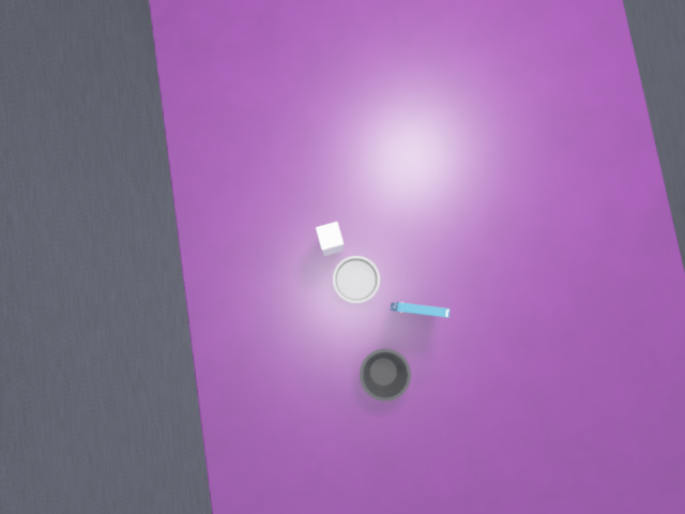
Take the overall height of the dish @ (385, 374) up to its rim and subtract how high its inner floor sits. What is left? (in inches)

1.0 inches

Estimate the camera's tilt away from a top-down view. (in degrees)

6 deg

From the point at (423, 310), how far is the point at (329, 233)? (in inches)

5.9 inches

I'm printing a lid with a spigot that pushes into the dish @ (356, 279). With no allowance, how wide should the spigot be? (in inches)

2.3 inches

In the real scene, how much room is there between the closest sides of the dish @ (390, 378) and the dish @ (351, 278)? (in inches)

2.7 inches

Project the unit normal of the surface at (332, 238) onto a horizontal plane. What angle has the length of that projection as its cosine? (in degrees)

90 deg

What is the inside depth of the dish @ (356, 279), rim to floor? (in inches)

0.4 inches

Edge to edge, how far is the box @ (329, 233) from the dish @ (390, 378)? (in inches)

5.6 inches

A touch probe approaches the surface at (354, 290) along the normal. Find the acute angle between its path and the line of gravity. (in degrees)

0 deg

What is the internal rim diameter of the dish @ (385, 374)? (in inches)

2.3 inches

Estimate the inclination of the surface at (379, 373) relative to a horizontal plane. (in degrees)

0 deg

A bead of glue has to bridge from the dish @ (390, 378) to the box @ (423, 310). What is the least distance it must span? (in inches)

2.0 inches

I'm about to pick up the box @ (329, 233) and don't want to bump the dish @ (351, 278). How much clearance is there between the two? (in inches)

0.5 inches

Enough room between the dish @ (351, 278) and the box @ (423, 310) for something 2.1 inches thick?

no

